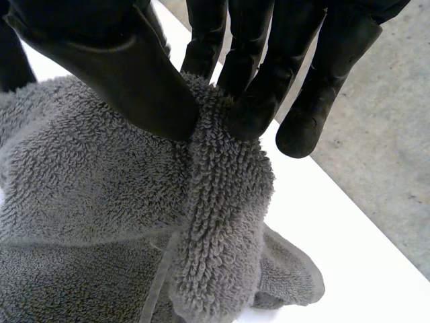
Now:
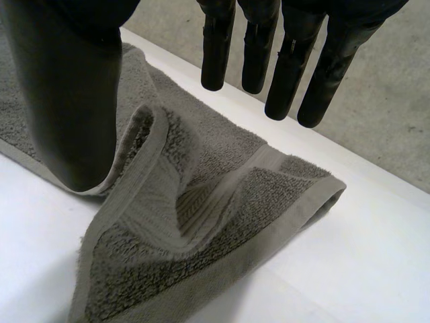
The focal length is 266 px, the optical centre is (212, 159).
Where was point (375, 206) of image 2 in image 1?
[341, 265]
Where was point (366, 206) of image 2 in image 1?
[331, 263]
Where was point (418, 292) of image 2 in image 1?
out of view
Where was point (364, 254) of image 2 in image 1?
[304, 307]
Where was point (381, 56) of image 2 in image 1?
[405, 122]
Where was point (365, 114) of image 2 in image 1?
[373, 169]
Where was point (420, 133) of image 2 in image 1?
[419, 204]
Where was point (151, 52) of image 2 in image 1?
hidden
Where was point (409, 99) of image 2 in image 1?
[418, 170]
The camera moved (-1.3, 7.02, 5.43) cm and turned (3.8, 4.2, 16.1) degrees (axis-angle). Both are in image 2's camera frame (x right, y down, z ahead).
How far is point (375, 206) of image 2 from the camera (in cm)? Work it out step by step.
Same point in image 1: (341, 265)
Lens distortion: small
Without the rotation = (341, 265) rotated by (-3.8, -4.2, -16.1) degrees = (347, 244)
Disparity in y = 244 - 206 = 38 px
Pixels from centre = 244 - 159 = 85 px
Depth = (focal length × move down - pixels from centre × move ahead) / disparity = (266 × 7.02 - 85 × 5.43) / 38 = (1867.32 - 461.55) / 38 = 1405.77 / 38 = 37.0 cm
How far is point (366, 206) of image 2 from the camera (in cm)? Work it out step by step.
Same point in image 1: (331, 263)
Lens distortion: small
Without the rotation = (331, 263) rotated by (-3.8, -4.2, -16.1) degrees = (337, 245)
Disparity in y = 245 - 206 = 39 px
Pixels from centre = 245 - 159 = 86 px
Depth = (focal length × move down - pixels from centre × move ahead) / disparity = (266 × 7.02 - 86 × 5.43) / 39 = (1867.32 - 466.98) / 39 = 1400.34 / 39 = 35.9 cm
